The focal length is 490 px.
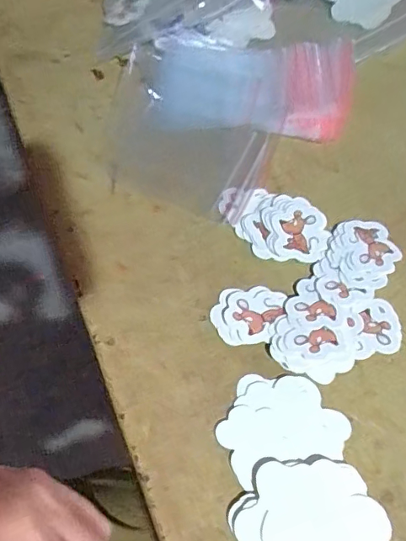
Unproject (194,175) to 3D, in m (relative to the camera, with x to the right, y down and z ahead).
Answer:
(-0.006, -0.066, 0.346)

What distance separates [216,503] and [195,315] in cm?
10.4

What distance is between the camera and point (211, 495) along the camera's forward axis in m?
0.24

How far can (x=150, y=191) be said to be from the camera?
341mm

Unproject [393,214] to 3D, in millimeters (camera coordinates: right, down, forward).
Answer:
(125, -36, 333)

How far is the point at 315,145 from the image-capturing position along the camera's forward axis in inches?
14.11

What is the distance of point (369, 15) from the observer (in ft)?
1.46

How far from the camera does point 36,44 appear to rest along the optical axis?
42.0 cm

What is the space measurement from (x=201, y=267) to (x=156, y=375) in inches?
2.99

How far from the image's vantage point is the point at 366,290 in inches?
11.65

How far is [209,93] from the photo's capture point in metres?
0.38

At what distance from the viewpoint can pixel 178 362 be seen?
0.27m

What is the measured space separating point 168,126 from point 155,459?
0.772 feet

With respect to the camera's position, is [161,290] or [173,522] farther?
[161,290]

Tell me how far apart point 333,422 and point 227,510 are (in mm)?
71

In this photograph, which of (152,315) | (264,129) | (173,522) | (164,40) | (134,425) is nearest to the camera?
(173,522)

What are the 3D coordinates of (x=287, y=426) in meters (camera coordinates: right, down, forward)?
(0.044, 0.082, 0.254)

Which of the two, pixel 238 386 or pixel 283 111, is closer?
pixel 238 386

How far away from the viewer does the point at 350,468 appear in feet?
0.79

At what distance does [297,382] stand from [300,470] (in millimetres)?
47

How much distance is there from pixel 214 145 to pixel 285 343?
0.520 ft

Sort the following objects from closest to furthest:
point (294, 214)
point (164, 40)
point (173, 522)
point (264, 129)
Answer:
point (173, 522) → point (294, 214) → point (264, 129) → point (164, 40)
